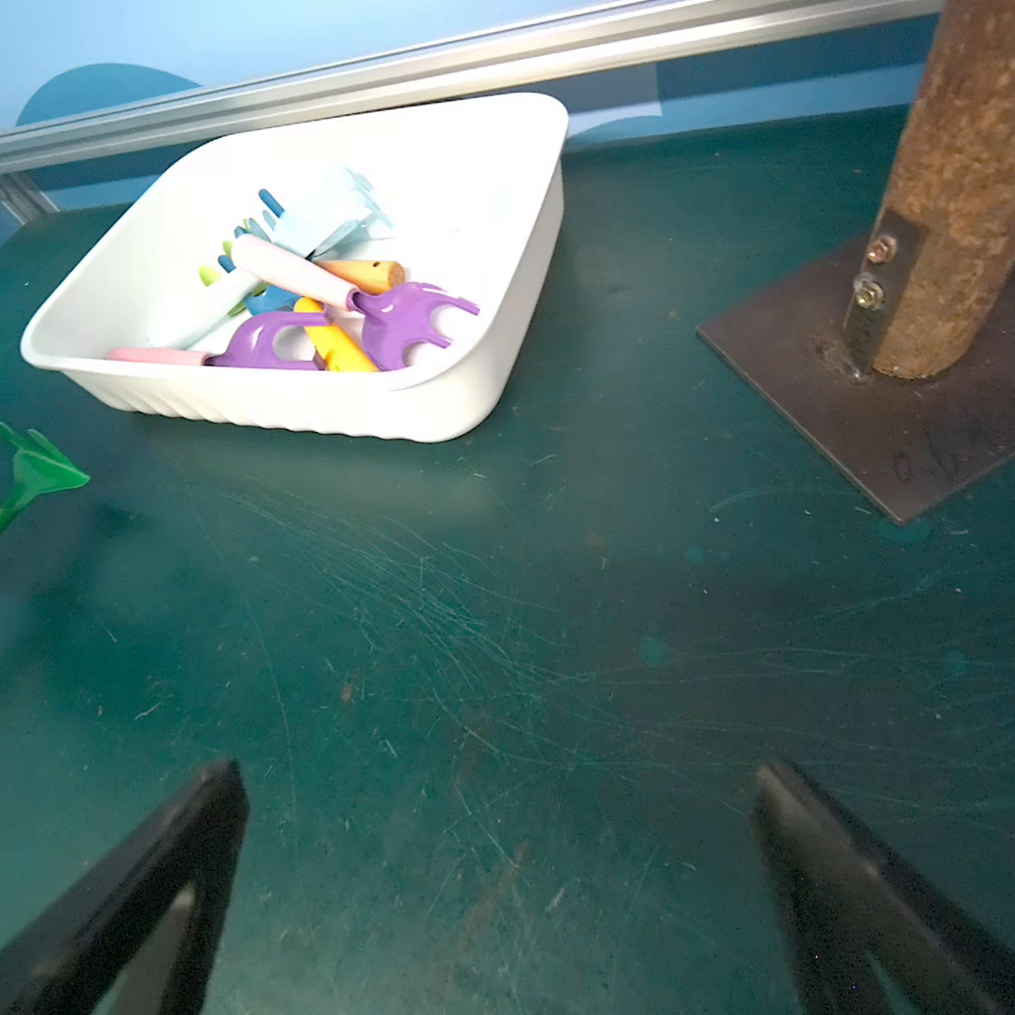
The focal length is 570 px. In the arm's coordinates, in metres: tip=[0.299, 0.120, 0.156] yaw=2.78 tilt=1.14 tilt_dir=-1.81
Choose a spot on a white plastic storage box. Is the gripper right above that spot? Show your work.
White plastic storage box: pixel (462, 163)
Going straight down, the gripper lands at: (587, 891)
Gap right in the image ≈ -0.045 m
Gap up in the image ≈ 0.426 m
Image right, in the arm's axes = (cos(yaw), sin(yaw)) = (cos(2.78), sin(2.78)) = (-0.935, 0.354)
Image up, in the arm's axes = (-sin(yaw), cos(yaw)) = (-0.354, -0.935)
Move = gap right × image right + gap up × image up = -0.045 × (-0.935, 0.354) + 0.426 × (-0.354, -0.935) = (-0.109, -0.414) m
Target = tip + move = (0.299, 0.120) + (-0.109, -0.414) = (0.190, -0.294) m
Length of the move = √((-0.109)² + (-0.414)²) = 0.428 m
Lined up (within 0.02 m)? 0.428 ≥ 0.02, so no
